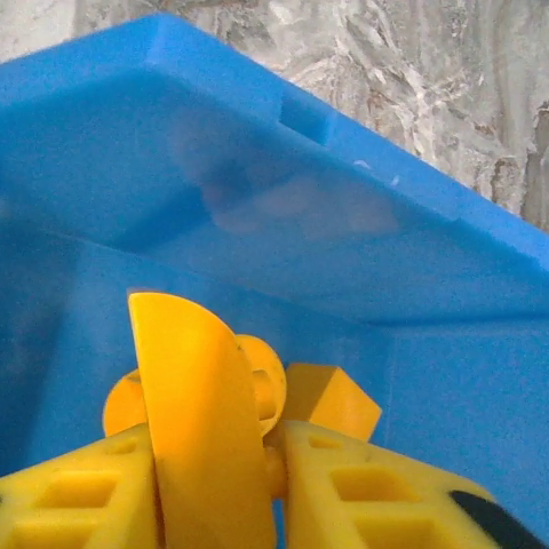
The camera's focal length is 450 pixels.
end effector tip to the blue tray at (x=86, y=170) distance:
0.07 m
